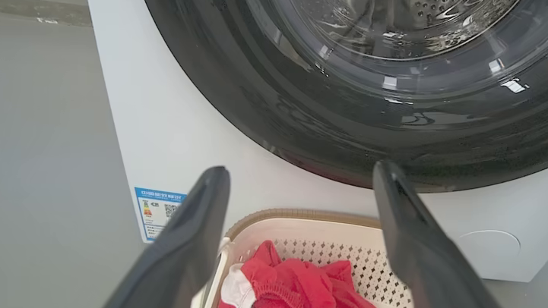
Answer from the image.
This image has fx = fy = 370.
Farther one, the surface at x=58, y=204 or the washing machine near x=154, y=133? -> surface at x=58, y=204
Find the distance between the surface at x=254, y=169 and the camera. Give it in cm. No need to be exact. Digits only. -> 45
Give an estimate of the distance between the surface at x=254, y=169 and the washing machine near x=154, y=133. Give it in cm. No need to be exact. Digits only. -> 12
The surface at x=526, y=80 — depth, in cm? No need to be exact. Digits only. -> 32
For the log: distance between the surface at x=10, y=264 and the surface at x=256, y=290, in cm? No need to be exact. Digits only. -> 38
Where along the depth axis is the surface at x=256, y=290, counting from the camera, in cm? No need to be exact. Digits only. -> 37
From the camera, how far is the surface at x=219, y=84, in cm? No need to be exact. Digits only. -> 34
